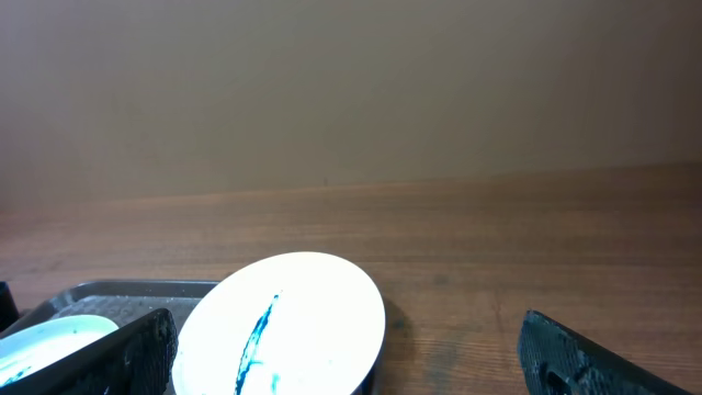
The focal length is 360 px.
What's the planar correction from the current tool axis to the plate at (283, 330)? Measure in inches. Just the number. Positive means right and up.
[-2.5, -7.3]

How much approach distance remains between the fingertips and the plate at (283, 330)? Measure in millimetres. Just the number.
183

